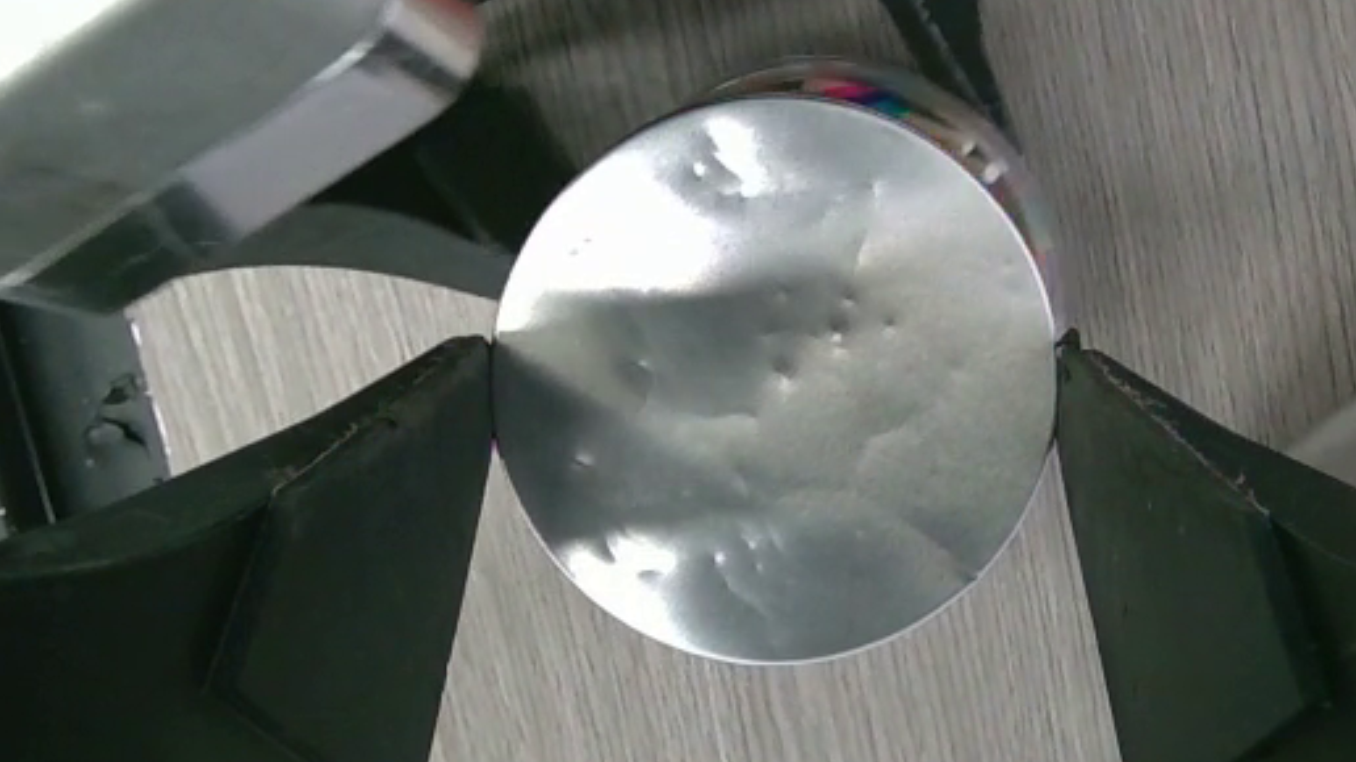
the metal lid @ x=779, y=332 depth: 0.145 metres
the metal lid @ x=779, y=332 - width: 0.078 metres
